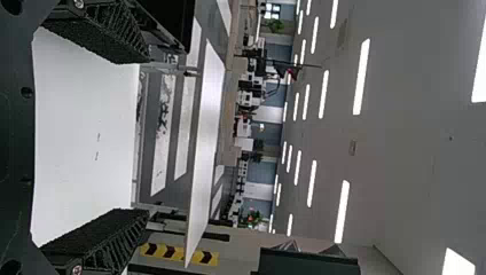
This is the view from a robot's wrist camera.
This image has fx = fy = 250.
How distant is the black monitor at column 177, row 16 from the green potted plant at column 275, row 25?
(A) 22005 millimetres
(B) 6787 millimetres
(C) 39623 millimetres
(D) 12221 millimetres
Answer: (D) 12221 millimetres
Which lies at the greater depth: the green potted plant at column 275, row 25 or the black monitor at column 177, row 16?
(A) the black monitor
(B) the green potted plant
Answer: (B) the green potted plant
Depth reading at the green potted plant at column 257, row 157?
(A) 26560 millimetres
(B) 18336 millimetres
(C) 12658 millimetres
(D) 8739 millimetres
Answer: (C) 12658 millimetres
